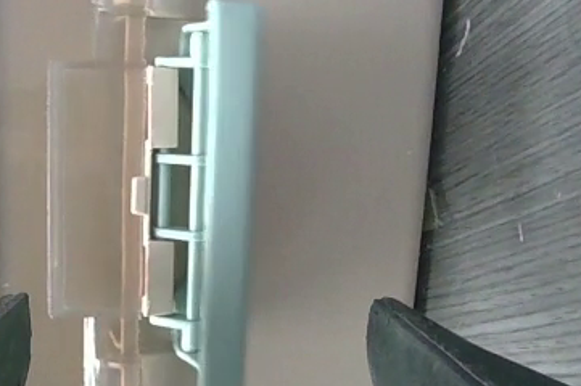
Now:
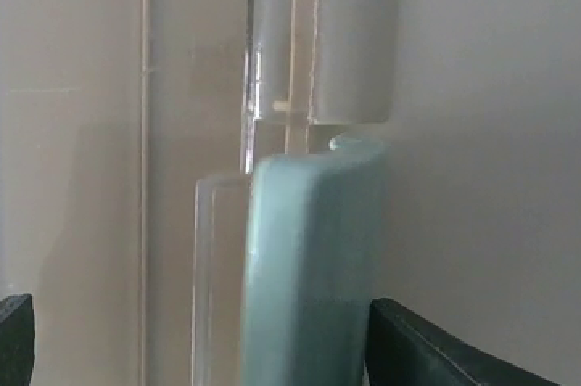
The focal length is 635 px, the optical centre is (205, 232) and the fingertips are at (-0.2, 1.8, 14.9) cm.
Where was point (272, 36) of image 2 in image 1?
out of view
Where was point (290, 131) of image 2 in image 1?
[129, 22]
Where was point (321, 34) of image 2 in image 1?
out of view
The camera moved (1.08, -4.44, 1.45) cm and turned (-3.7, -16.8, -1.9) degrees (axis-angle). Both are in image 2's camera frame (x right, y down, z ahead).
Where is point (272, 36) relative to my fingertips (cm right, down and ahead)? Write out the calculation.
Same point in image 1: out of view, so can't triangulate
Depth ≈ 14.1 cm
Right of the camera = (x − centre x) × depth ÷ focal length = (272 − 205) × 14.1 ÷ 635 = 1.5 cm
Down from the camera = (y − centre y) × depth ÷ focal length = (36 − 232) × 14.1 ÷ 635 = -4.4 cm
From the fingertips = (right, down, depth) − fingertips = (1.5, -4.4, 14.1) − (-0.2, 1.8, 14.9) = (1.7, -6.2, -0.8) cm
Would closing now pinch that exact spot? no
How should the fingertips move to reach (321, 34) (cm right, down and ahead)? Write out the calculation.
Same point in image 1: out of view, so can't triangulate
Depth ≈ 13.9 cm
Right of the camera = (x − centre x) × depth ÷ focal length = (321 − 205) × 13.9 ÷ 635 = 2.5 cm
Down from the camera = (y − centre y) × depth ÷ focal length = (34 − 232) × 13.9 ÷ 635 = -4.3 cm
From the fingertips = (right, down, depth) − fingertips = (2.5, -4.3, 13.9) − (-0.2, 1.8, 14.9) = (2.7, -6.1, -1.0) cm
Would closing now pinch that exact spot? no
